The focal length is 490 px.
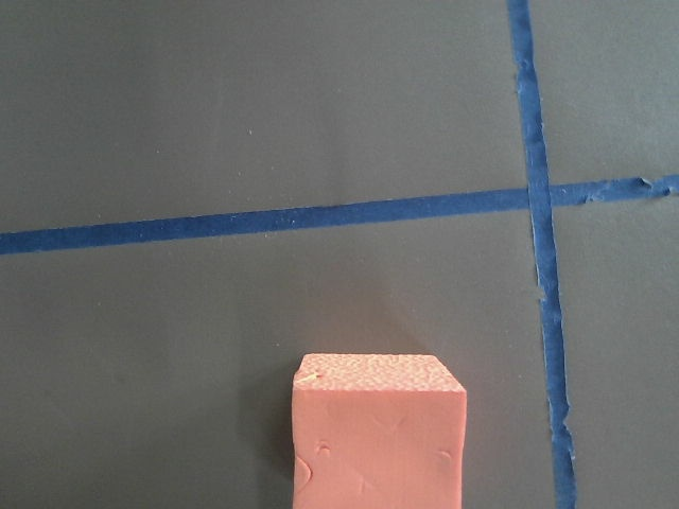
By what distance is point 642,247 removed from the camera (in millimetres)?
225

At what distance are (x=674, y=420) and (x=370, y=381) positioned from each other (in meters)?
0.153

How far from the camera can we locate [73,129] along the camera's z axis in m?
0.228

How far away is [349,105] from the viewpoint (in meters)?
0.227

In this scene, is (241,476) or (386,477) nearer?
(386,477)

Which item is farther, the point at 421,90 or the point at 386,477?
the point at 421,90

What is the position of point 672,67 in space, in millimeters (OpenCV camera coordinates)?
(153, -87, 225)

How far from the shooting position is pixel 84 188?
0.746 ft

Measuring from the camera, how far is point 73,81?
0.228m

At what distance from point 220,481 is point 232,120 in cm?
16.7

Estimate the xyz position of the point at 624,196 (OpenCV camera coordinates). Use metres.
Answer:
(0.131, -0.028, 0.225)

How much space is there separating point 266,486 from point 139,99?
0.616ft

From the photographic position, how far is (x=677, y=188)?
0.225 m

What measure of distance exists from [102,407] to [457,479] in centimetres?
16.1

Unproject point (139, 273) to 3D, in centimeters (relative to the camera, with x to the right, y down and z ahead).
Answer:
(-9.2, 0.8, 22.7)

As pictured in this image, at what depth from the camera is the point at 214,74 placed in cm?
22.7

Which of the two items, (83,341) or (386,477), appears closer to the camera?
(386,477)

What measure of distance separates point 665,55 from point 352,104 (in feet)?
0.479

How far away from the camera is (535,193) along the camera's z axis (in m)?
0.226

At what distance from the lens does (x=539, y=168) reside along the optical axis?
0.226m

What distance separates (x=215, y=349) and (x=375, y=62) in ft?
0.496
